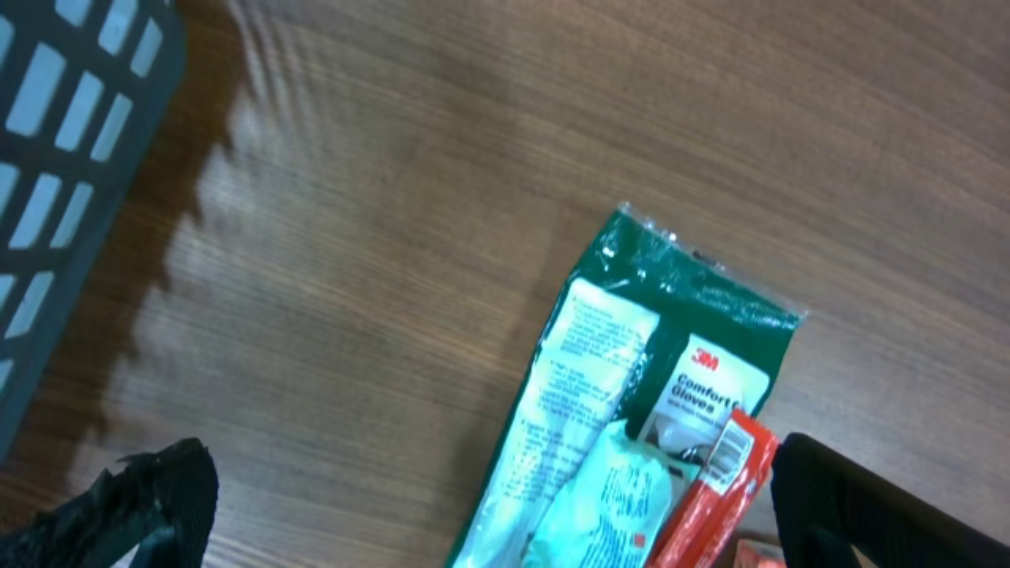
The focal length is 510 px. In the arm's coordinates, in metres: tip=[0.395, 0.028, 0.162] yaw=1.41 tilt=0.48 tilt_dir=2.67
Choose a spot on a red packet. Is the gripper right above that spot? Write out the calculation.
Red packet: pixel (714, 507)
Spot straight below the gripper: (450, 350)
Error right in the image ≈ 0.122 m
Error up in the image ≈ -0.068 m
Image right, in the arm's axes = (cos(yaw), sin(yaw)) = (cos(1.41), sin(1.41)) = (0.160, 0.987)
Image up, in the arm's axes = (-sin(yaw), cos(yaw)) = (-0.987, 0.160)
Move = error right * image right + error up * image up = 0.122 * (0.160, 0.987) + (-0.068) * (-0.987, 0.160) = (0.087, 0.110) m
Target = tip + move = (0.395, 0.028) + (0.087, 0.110) = (0.482, 0.138) m
Distance to move = sqrt(0.087^2 + 0.110^2) = 0.140 m
Lined up (within 0.02 m)? 0.140 >= 0.02, so no
